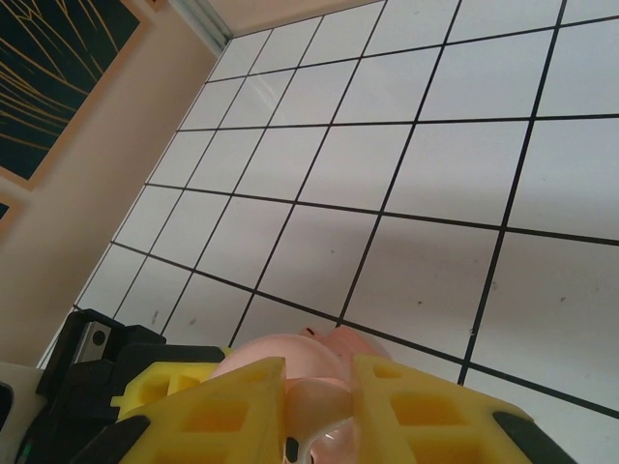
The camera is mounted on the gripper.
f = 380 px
[request] How far from the camera would you say the surface at (415, 417) is? Round it.
[reply] Roughly 7 centimetres
[request] How far from the camera would you say the surface at (539, 361) is? Round it.
[reply] Roughly 23 centimetres
[request] How far from the camera would you say the surface at (383, 266) is? Round it.
[reply] Roughly 31 centimetres
[request] How far from the camera would you say the surface at (546, 114) is? Round it.
[reply] Roughly 30 centimetres
[request] How far from the camera would you say the surface at (560, 444) is? Round it.
[reply] Roughly 21 centimetres
[request] How far from the camera would you say the surface at (208, 221) is? Round it.
[reply] Roughly 46 centimetres
[request] What's the as-the-crow-flies distance from the surface at (208, 221) to the surface at (415, 417)? Round it.
[reply] Roughly 42 centimetres
